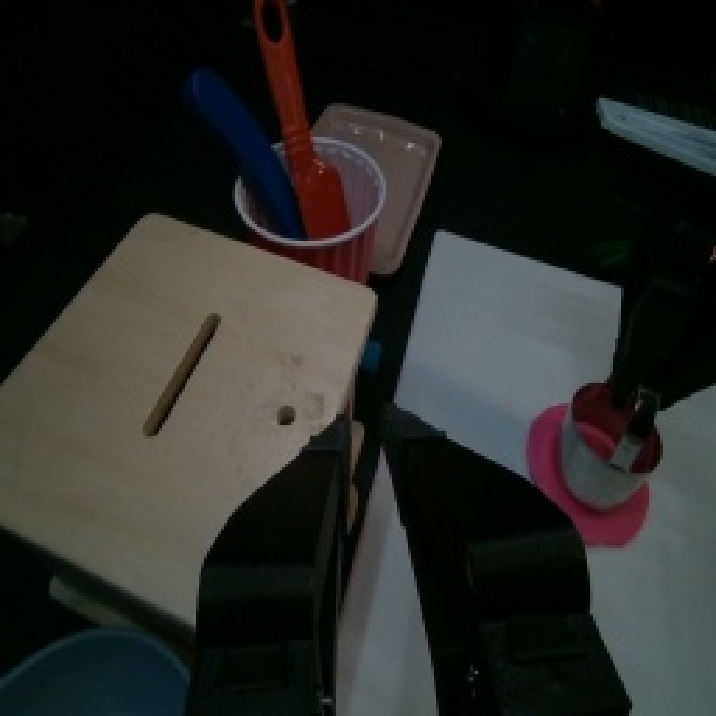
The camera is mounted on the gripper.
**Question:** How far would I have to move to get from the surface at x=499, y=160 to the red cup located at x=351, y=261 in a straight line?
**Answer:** 318mm

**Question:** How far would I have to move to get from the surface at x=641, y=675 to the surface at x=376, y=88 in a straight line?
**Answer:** 546mm

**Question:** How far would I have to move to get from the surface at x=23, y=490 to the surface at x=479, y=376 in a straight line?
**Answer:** 288mm

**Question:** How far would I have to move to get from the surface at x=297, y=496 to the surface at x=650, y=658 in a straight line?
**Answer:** 261mm

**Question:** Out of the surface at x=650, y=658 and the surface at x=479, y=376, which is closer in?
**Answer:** the surface at x=650, y=658

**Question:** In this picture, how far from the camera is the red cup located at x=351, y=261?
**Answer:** 265mm

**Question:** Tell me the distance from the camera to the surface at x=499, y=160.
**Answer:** 504mm

